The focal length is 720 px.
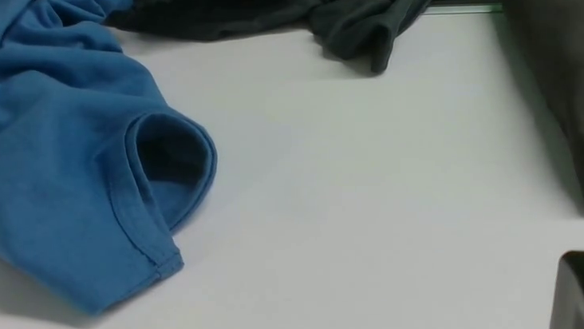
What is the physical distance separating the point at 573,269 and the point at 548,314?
0.682 feet

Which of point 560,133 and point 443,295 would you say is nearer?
point 443,295

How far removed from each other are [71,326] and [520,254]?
198 millimetres

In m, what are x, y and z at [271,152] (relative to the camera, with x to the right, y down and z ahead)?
(-0.011, -0.007, 0.402)

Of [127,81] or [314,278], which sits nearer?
[314,278]

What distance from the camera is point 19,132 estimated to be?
13.46 inches

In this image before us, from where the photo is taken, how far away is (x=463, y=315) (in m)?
0.302

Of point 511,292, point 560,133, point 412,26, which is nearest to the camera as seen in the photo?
point 511,292

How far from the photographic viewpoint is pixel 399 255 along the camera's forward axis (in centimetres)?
33.2

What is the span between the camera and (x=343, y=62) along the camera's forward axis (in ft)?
1.569

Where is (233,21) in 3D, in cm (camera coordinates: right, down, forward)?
(-4.1, -10.1, 50.9)

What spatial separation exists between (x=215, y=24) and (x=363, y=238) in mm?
230

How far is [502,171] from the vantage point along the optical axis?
14.80 inches

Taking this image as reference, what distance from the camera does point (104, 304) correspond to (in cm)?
30.6

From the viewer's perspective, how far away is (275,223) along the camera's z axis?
0.354m

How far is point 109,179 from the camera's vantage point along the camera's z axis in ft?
1.143

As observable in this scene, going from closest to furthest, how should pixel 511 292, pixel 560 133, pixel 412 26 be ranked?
1. pixel 511 292
2. pixel 560 133
3. pixel 412 26

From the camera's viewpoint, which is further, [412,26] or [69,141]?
[412,26]

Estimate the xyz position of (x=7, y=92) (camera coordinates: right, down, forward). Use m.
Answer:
(-0.139, -0.036, 0.366)

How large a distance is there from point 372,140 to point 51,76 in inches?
6.96

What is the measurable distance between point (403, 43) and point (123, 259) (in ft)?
0.861

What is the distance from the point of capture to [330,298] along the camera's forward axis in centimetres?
31.4

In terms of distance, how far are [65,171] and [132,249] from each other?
0.164 ft
